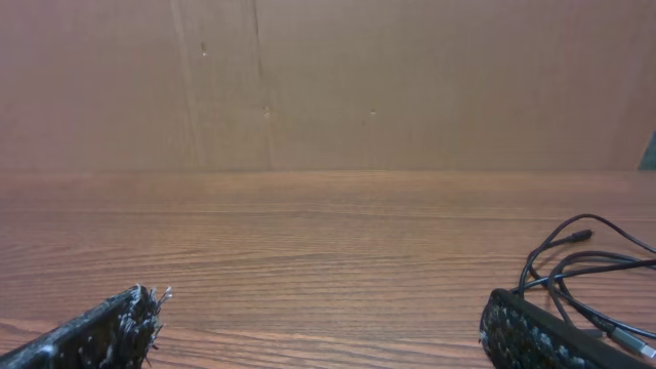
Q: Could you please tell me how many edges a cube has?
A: 12 edges
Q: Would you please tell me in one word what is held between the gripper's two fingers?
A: Nothing
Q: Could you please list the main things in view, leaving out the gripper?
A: Black cables, wooden surface, brown panel
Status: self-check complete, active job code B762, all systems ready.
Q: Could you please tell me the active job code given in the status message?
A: B762
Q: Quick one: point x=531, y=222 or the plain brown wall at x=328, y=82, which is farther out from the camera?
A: the plain brown wall at x=328, y=82
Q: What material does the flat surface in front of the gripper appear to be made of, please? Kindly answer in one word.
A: Wood
